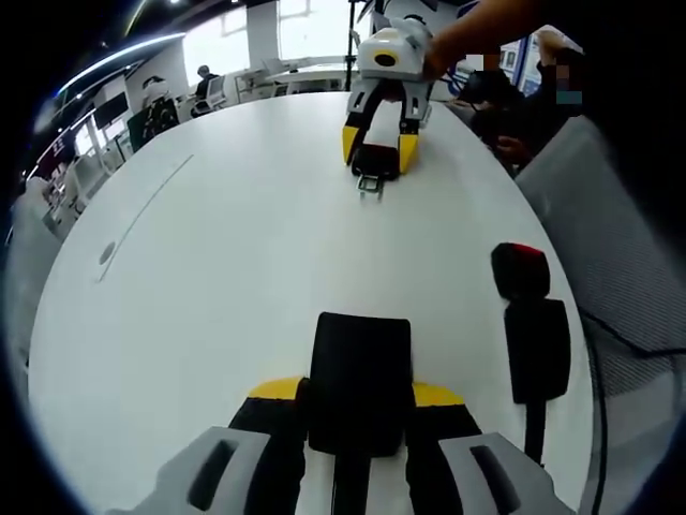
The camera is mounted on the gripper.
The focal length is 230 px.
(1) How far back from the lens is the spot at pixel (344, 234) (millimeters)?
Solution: around 191 millimetres
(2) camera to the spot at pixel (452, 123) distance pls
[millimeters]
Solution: around 397 millimetres
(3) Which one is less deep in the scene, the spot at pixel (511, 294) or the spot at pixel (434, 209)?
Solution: the spot at pixel (511, 294)
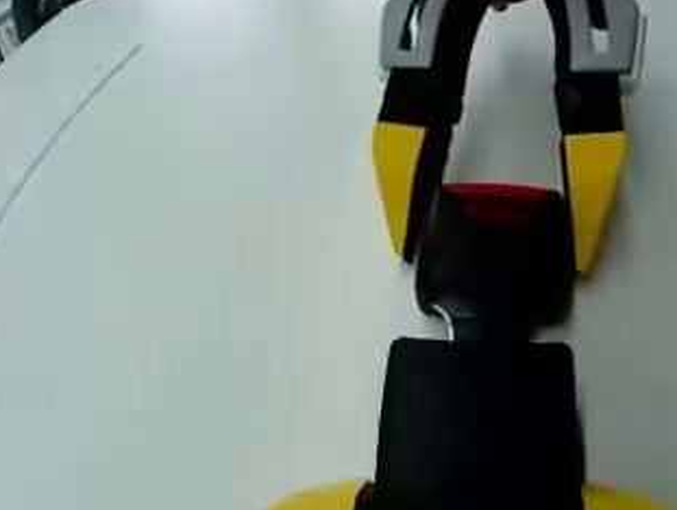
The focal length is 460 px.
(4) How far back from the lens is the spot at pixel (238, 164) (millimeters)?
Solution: around 235 millimetres
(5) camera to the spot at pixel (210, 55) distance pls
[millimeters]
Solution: around 340 millimetres
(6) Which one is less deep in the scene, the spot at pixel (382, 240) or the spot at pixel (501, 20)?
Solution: the spot at pixel (382, 240)
